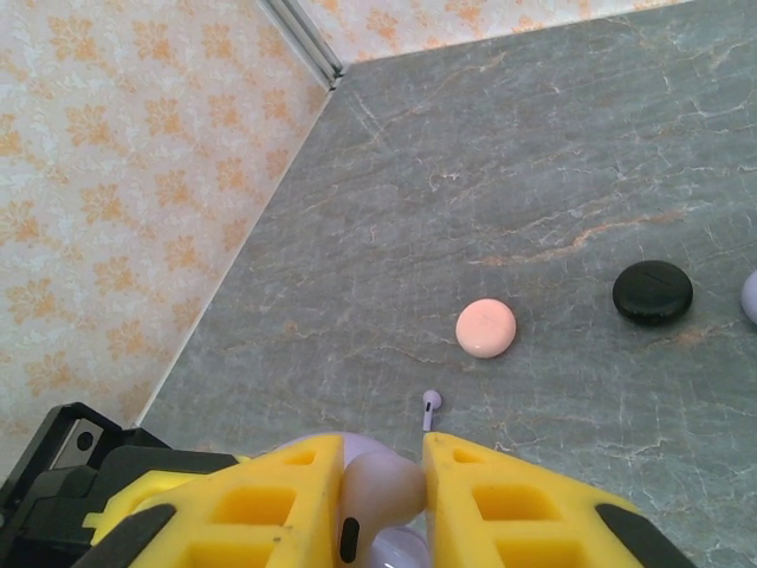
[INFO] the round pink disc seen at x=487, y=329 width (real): 0.048 metres
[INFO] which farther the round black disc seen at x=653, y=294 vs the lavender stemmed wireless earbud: The round black disc
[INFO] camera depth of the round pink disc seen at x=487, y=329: 0.369 metres
